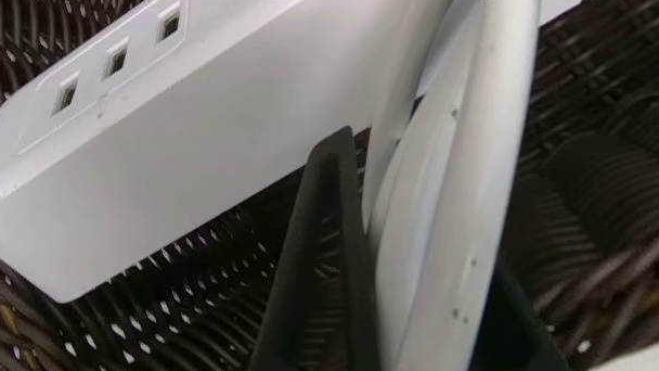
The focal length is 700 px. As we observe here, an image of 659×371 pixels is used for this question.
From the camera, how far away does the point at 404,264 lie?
0.115 metres

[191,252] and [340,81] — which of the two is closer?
[340,81]

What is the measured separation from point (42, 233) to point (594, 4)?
0.554ft

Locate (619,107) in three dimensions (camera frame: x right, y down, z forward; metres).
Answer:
(0.084, -0.022, 0.203)

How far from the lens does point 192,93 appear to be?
0.162 metres

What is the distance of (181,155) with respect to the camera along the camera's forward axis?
172 mm

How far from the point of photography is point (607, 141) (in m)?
0.184

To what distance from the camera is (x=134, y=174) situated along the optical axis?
6.83 inches

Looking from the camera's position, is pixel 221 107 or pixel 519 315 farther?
pixel 221 107

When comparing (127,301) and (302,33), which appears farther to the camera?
(127,301)

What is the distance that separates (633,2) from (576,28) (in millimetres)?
17

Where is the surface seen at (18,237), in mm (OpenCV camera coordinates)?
(-78, 13, 173)

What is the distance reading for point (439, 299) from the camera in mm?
96

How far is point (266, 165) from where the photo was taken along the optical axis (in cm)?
17.9

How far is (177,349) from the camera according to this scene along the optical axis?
17.6 centimetres

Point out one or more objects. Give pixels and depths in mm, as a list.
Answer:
- white power strip [191, 71]: 159 mm

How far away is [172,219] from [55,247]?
0.030 metres

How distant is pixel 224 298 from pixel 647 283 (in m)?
0.123
